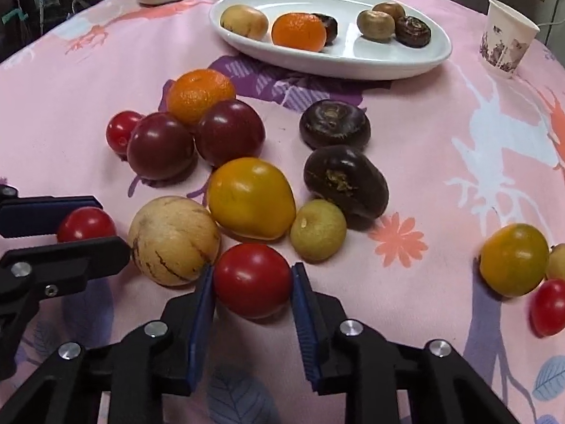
> If the robot turned its wrist camera as little as possible so that the white plate at (x=416, y=61) just slipped out of view, would it turn right or left?
left
> Which direction, right or left, would you tug the white plate at (x=416, y=61) to get it nearer the middle of the image?
left
